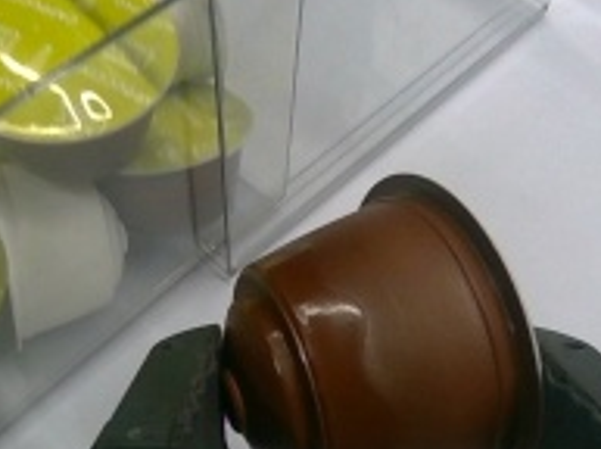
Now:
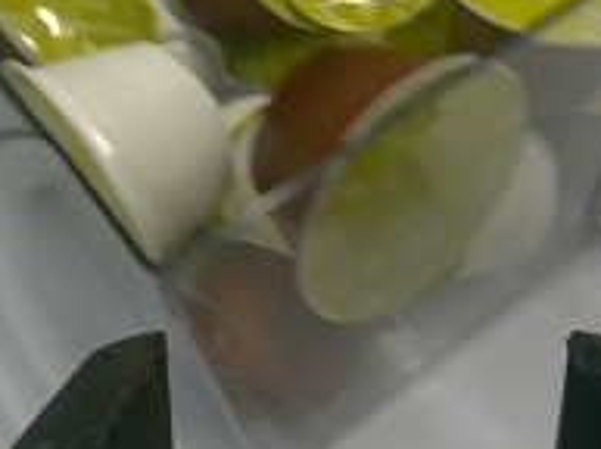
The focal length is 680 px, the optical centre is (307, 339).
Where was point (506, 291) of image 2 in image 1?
[116, 324]
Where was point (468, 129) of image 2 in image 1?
out of view
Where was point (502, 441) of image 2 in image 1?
out of view
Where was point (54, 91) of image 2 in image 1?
out of view
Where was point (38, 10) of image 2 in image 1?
out of view
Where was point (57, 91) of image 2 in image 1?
out of view
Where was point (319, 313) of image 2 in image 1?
out of view
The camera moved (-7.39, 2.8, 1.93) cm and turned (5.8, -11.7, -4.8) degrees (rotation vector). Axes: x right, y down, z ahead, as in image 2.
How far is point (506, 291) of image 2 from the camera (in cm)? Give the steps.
In image 1: (116, 324)
Lens distortion: small
Corrected for the turn = (116, 324) rotated by (-5.8, 11.7, 4.8) degrees = (258, 383)
Disparity in x = 258 − 506 = -248 px
Pixels from centre = 258 − 307 = -49 px
Depth = (focal length × move right − pixels from centre × move ahead) / disparity = (680 × (-7.39) − (-49) × 1.93) / (-248) = (-5025.2 − (-94.57)) / (-248) = -4930.63 / (-248) = 19.9 cm
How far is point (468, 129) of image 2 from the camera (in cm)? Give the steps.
In image 1: out of view, so can't triangulate
Estimated depth ≈ 11.2 cm
